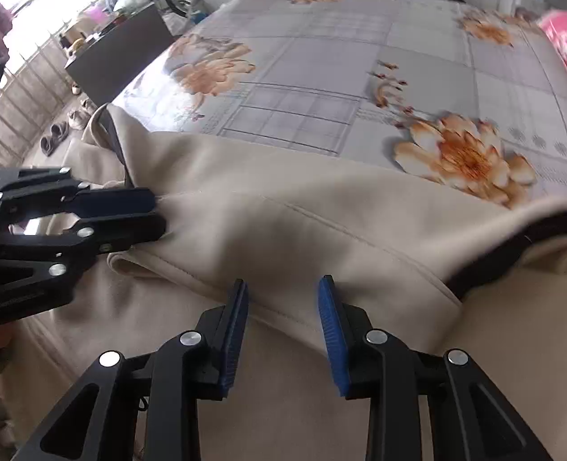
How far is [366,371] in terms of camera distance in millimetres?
69

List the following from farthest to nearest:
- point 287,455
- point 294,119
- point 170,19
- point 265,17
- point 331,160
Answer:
point 170,19, point 265,17, point 294,119, point 331,160, point 287,455

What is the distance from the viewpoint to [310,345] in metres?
0.117

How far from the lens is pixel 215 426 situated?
113 millimetres

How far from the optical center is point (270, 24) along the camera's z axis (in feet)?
0.982

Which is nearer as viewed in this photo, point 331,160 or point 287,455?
point 287,455

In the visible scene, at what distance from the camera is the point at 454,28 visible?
23.4 centimetres

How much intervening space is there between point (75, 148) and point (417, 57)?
1.228 ft

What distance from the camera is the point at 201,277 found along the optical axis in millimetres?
126

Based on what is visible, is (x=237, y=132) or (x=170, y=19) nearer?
(x=237, y=132)

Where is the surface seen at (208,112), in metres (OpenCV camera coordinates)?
(-0.070, -0.109, 0.233)

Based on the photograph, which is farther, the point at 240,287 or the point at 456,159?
the point at 456,159

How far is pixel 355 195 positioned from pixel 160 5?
6.896 feet

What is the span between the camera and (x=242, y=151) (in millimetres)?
171

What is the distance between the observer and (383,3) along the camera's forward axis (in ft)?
0.939

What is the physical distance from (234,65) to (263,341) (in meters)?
0.276

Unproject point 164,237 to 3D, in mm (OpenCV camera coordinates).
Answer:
(-65, 4, 141)

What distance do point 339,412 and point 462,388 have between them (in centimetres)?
7.2

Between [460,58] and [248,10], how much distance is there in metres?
0.330

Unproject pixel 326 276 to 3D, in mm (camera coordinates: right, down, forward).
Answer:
(19, 20, 117)

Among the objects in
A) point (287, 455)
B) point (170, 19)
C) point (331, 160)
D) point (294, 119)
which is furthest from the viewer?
point (170, 19)

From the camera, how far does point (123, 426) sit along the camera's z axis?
0.050 meters

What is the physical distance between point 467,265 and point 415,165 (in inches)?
3.42
